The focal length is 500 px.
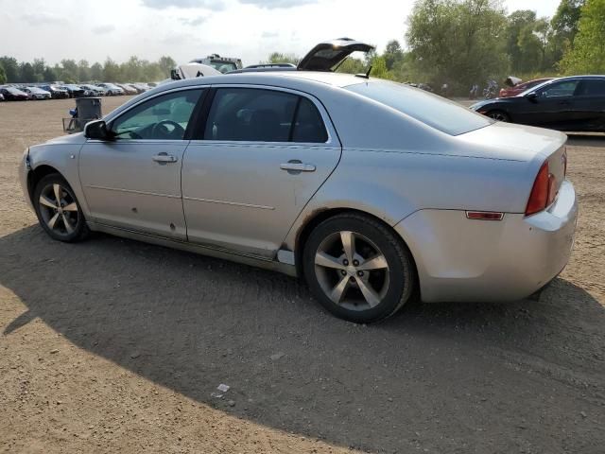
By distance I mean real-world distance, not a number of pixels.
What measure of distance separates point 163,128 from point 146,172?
39 centimetres

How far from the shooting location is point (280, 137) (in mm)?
3430

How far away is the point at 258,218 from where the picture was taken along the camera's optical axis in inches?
137

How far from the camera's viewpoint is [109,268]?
4.30 m

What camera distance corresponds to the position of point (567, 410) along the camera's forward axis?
2.45 meters

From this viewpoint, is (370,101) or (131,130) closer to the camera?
(370,101)

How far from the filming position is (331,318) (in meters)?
3.39

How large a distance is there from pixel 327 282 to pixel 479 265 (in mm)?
1011

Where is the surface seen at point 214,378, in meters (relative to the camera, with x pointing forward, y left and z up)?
(2.77, 0.49, -0.84)

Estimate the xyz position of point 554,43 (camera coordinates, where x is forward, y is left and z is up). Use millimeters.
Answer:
(71312, -35892, 26195)

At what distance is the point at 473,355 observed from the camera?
9.62 ft

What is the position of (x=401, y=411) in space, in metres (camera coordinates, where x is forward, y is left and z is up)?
(2.47, -0.49, -0.91)

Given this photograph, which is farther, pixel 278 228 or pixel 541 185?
pixel 278 228

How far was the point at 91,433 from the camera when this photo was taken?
2373 mm

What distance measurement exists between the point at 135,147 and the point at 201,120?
0.69 meters

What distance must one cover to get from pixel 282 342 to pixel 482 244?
133 cm

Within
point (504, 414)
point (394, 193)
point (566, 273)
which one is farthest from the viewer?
point (566, 273)

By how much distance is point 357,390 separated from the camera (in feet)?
8.66

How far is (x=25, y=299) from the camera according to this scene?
3730mm

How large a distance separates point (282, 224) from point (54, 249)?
2598mm

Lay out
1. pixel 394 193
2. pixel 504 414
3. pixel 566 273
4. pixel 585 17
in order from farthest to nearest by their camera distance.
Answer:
pixel 585 17
pixel 566 273
pixel 394 193
pixel 504 414

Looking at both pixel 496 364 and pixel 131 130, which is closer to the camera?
pixel 496 364

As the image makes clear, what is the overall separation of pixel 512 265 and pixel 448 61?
53133mm
